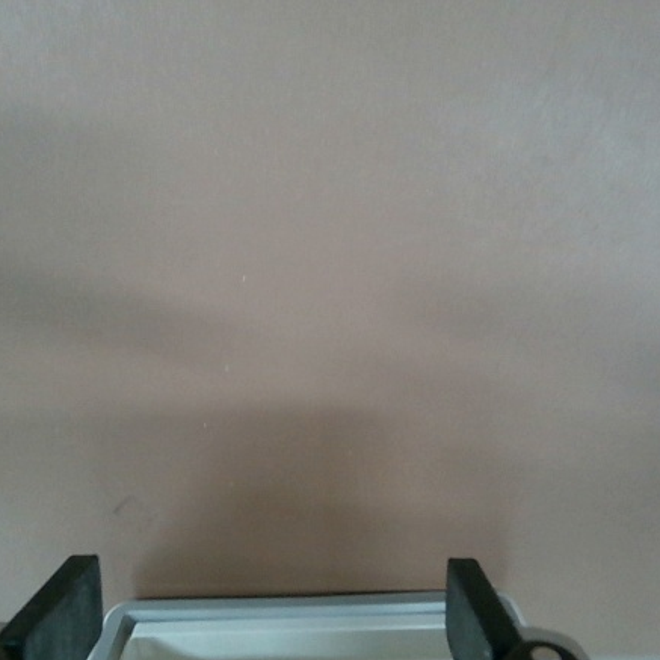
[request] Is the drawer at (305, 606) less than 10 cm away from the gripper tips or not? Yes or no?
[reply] No
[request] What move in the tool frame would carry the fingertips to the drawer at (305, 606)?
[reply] Right 0.7 cm; down 12.5 cm; forward 23.5 cm
